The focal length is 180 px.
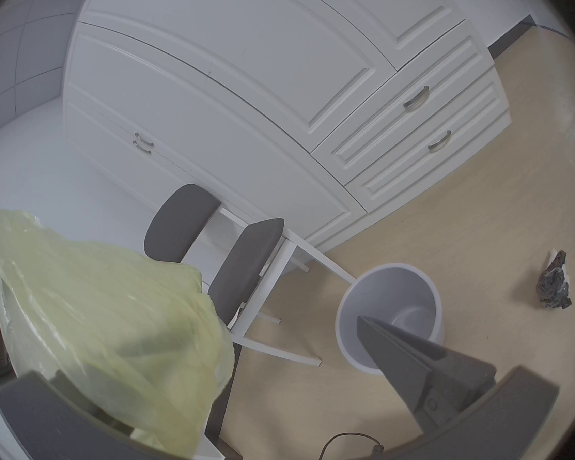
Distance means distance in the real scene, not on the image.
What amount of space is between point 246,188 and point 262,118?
0.293 meters

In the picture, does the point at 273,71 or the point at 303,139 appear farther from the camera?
the point at 303,139

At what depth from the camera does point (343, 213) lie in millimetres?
766

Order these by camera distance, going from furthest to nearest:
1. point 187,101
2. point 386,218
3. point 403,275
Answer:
point 386,218 > point 187,101 > point 403,275

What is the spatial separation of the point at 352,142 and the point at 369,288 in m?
0.460

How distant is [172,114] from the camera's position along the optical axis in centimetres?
51.4

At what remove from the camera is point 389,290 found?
16.18 inches

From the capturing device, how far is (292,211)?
787 millimetres

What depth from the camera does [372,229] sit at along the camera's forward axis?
78.4 centimetres

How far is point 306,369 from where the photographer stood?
0.591 meters

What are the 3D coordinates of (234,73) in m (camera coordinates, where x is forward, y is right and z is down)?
(0.428, -0.154, -0.492)

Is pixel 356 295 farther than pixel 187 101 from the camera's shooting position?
No

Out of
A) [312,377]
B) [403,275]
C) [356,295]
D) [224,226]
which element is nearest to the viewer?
[403,275]

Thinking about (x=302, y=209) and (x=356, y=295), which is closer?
(x=356, y=295)

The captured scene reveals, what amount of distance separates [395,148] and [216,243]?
3.241 ft

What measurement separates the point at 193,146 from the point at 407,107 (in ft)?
2.539

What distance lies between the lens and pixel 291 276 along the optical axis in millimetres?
1089

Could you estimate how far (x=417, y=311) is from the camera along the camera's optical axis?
0.422 metres

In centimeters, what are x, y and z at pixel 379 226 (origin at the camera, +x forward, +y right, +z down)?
(75.3, 41.6, -1.5)

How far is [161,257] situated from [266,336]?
0.700 m

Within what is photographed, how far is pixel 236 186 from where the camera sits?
2.381 feet

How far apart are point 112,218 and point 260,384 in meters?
1.320

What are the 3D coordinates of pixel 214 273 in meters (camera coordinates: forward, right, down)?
(1.185, -0.524, 0.313)
